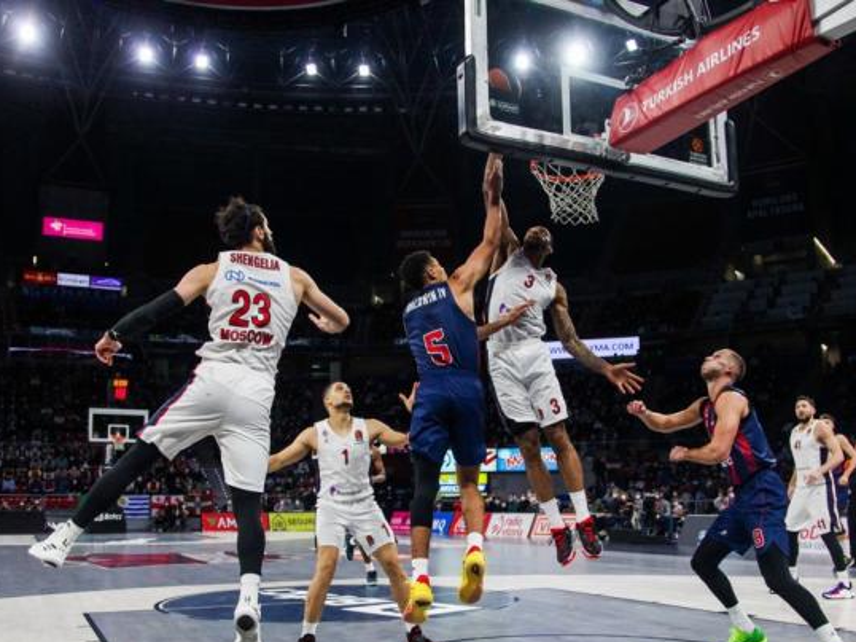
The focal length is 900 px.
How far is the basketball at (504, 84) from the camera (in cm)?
827.3
